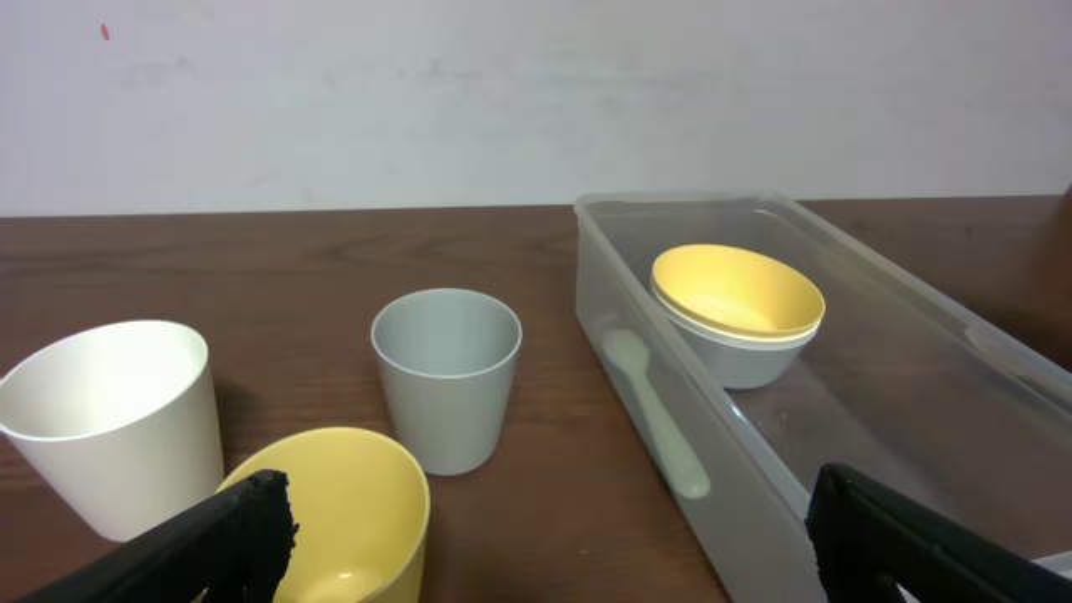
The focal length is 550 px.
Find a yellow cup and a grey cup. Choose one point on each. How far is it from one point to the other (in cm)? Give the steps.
Yellow cup: pixel (335, 511), depth: about 23.4 cm
Grey cup: pixel (446, 377), depth: about 25.2 cm
Offset across the image: about 7.2 cm
Depth offset = 25.2 - 23.4 = 1.8 cm
Distance = sqrt(offset across the image^2 + depth offset^2) = sqrt(7.2^2 + 1.8^2) = 7.4 cm
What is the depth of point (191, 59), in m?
0.47
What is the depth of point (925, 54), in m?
0.63
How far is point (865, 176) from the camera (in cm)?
70.9
